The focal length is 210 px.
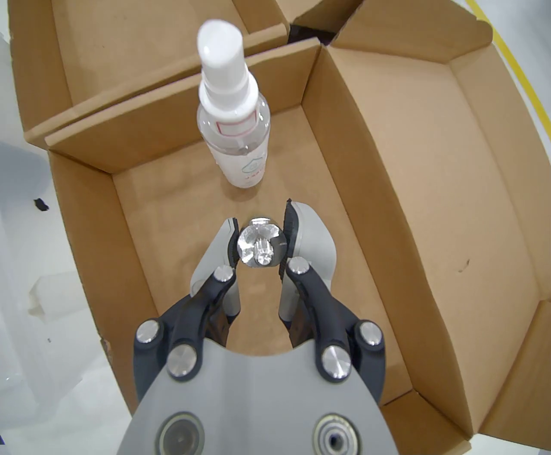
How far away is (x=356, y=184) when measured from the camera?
0.18 metres

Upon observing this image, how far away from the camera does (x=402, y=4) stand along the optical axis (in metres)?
0.13

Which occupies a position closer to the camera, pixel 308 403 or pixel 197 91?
pixel 308 403

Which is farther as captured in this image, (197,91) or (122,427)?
(122,427)

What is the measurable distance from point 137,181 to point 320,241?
0.624ft

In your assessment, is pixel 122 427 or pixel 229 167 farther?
pixel 122 427

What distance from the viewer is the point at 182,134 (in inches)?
7.31

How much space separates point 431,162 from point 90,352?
36.5cm

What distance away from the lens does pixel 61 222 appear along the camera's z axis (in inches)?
7.92

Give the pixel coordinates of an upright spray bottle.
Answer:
[235, 121]

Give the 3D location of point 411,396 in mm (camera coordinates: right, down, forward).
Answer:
(141, 174, 187)

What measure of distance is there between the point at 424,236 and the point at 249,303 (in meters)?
0.16

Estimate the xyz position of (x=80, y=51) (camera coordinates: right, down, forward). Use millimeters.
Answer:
(-212, -190, 209)

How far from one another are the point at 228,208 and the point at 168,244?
6.6cm

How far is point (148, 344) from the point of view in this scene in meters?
0.07

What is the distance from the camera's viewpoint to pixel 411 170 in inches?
5.90

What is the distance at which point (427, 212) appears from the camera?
0.15 metres

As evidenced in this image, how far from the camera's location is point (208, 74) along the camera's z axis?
7.2 cm
